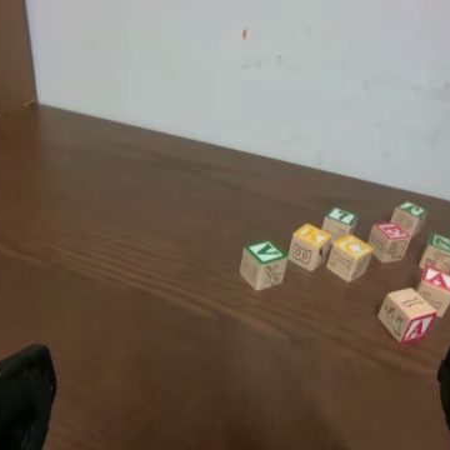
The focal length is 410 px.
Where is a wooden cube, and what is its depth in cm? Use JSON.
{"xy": [406, 314], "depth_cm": 32.1}
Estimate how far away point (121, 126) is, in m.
0.651
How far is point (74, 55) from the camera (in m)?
0.639
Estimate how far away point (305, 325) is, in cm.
33.7
